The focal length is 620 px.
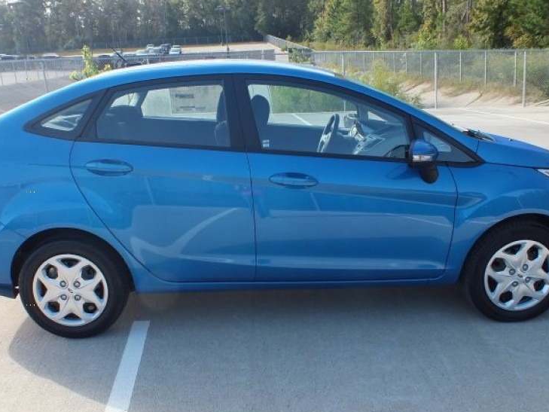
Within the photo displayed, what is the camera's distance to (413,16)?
2225 inches

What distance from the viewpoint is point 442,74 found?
25353mm

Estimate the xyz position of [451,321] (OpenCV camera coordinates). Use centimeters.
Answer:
(119, 77, 421)

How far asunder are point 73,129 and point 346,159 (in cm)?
172

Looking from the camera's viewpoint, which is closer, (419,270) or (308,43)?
(419,270)

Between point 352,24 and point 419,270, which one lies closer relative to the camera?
point 419,270

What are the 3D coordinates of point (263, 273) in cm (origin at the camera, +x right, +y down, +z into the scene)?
(-7, 43, 398)

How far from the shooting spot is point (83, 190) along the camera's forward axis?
3.78 meters

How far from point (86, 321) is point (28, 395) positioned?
658mm

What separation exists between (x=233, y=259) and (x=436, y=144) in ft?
4.88

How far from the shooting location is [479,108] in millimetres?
20279

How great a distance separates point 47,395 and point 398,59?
25.9 m

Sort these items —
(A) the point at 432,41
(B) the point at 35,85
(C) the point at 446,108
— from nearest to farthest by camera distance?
(C) the point at 446,108, (B) the point at 35,85, (A) the point at 432,41

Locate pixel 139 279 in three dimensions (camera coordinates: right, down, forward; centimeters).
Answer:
(-86, 47, 396)

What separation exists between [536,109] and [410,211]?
16.8 m

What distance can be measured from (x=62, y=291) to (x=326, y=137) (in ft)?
6.41

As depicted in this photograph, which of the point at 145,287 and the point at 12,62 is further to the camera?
the point at 12,62

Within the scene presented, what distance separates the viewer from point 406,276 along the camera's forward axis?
407 centimetres

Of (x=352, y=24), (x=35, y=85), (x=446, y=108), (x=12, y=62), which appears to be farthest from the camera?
(x=352, y=24)

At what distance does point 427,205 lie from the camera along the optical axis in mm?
3922

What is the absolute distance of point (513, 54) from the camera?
857 inches

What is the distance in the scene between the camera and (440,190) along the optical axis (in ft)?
12.9

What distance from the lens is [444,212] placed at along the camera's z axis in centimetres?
394
